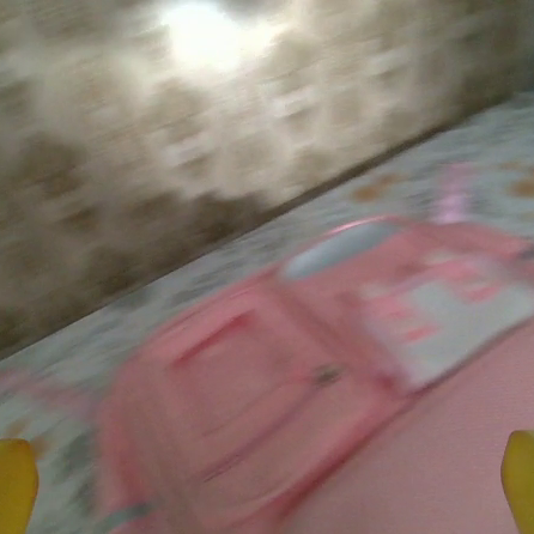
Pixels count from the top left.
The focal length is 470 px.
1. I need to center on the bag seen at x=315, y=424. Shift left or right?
Right
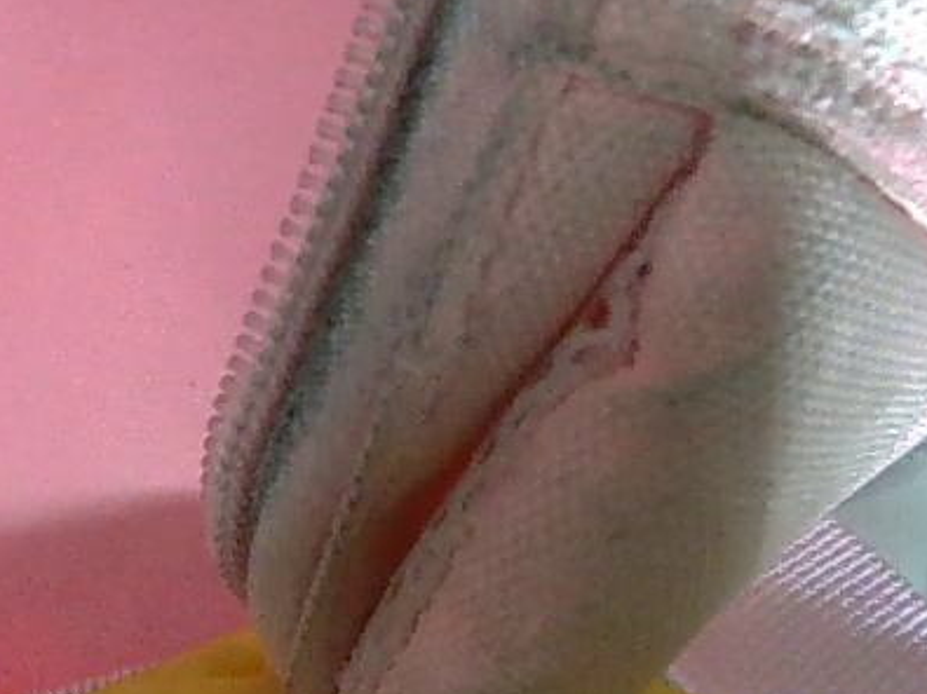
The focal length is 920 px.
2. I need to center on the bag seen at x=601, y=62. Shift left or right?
Right
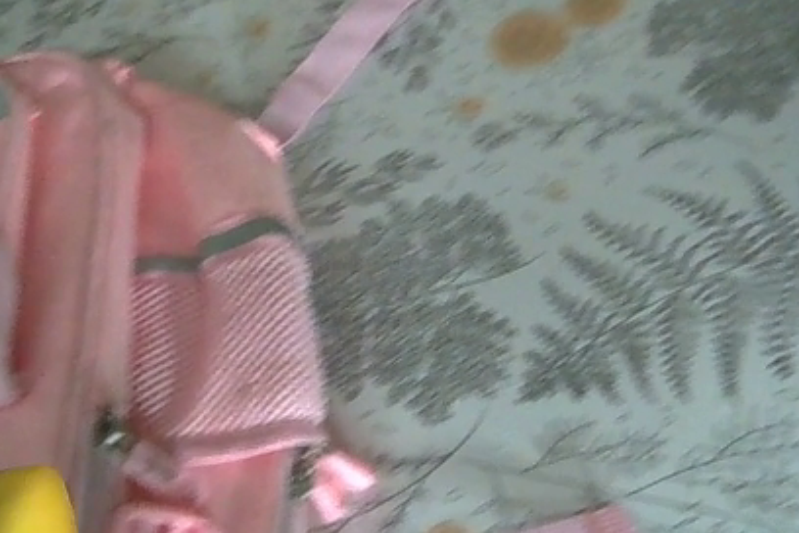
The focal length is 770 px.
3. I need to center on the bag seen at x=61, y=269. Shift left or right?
Left
